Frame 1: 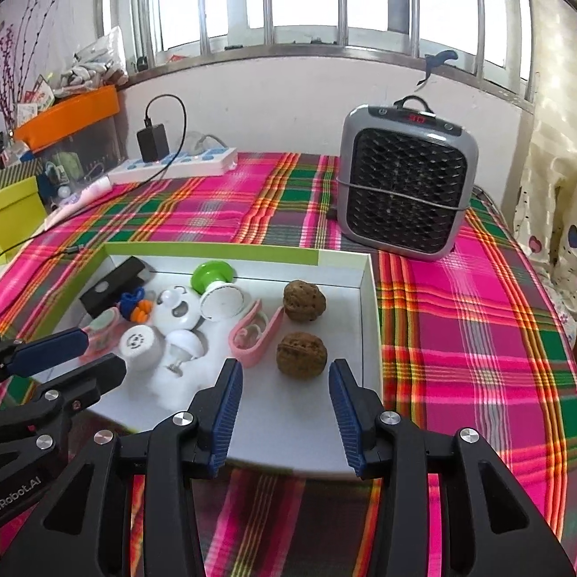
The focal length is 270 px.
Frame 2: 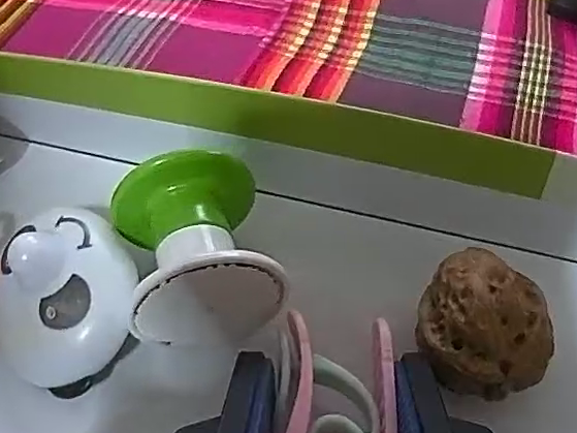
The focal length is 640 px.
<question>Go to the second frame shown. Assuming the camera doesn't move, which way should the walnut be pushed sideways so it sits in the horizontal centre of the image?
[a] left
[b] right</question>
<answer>a</answer>
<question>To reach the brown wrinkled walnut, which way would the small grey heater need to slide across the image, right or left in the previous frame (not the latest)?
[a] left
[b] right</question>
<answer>a</answer>
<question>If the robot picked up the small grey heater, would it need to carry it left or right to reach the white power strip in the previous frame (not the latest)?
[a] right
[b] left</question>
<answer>b</answer>
